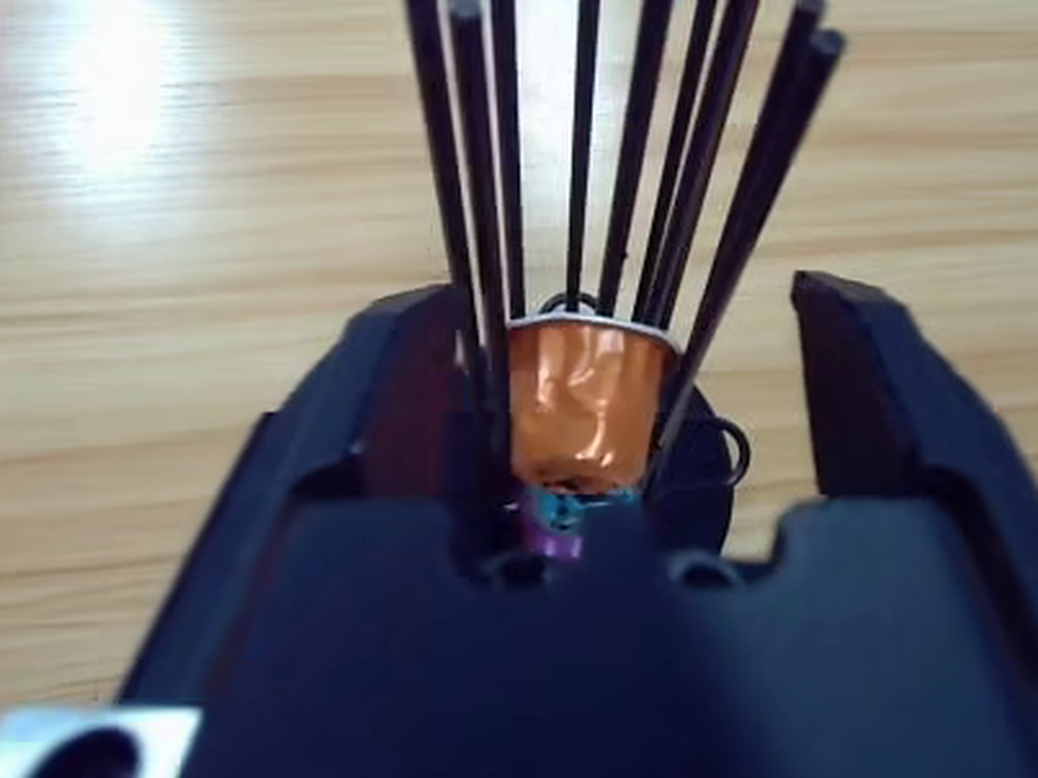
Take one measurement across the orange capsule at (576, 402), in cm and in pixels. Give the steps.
Real span: about 2.2 cm
Edge pixels: (512, 392), (654, 414)
Span in pixels = sqrt((654 - 512)^2 + (414 - 392)^2) = 144 px
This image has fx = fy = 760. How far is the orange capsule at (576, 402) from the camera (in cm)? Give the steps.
Depth = focal length * real span / span in pixels = 760 * 2.2 / 144 = 11.6 cm
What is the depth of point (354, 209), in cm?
30.6
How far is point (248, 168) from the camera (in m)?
0.311
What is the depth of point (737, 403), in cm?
28.1
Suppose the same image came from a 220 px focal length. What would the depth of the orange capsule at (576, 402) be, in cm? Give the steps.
Depth = focal length * real span / span in pixels = 220 * 2.2 / 144 = 3.4 cm
